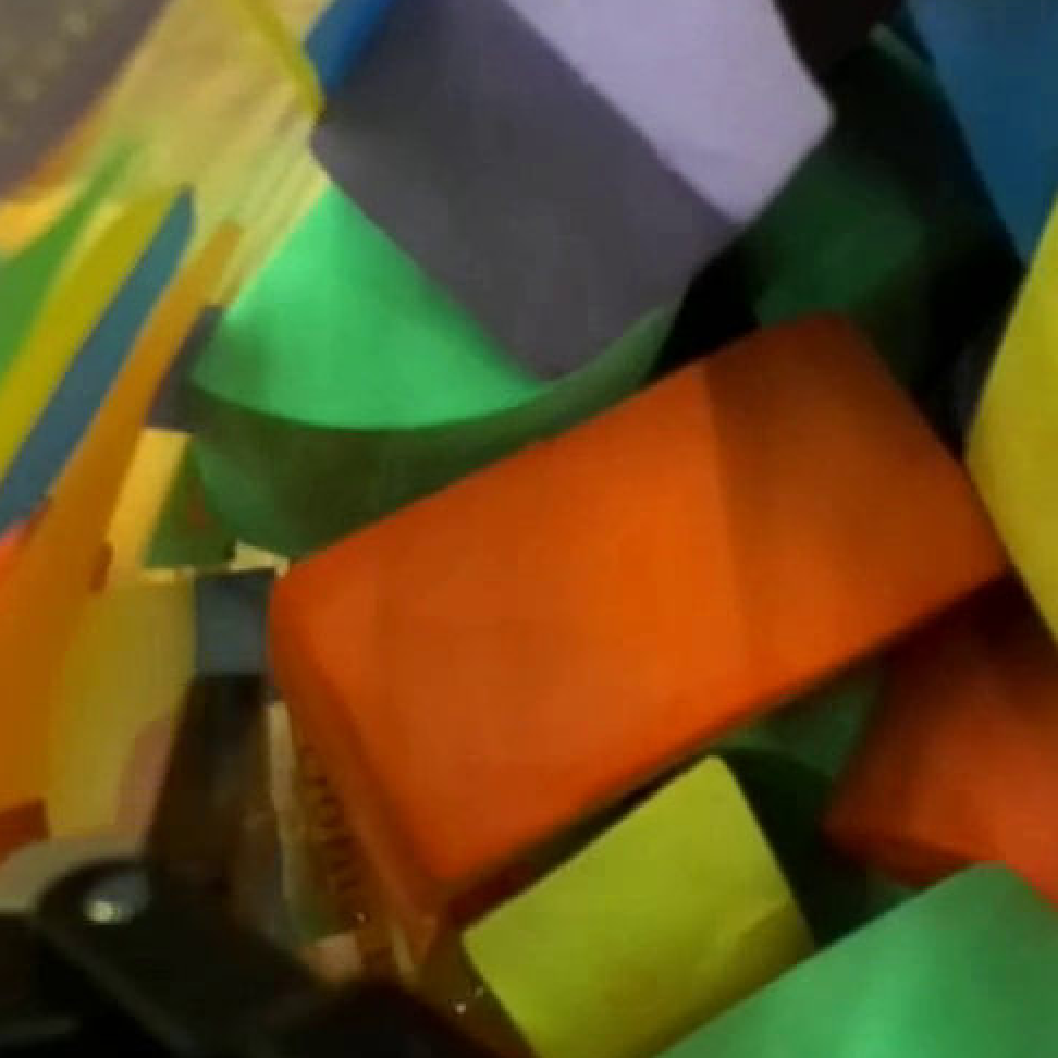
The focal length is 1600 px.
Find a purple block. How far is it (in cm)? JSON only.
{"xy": [573, 125], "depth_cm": 15.0}
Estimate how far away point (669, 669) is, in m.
0.161
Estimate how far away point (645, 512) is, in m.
0.167
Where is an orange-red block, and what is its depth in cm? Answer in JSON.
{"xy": [573, 614], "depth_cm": 16.3}
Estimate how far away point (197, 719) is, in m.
0.143
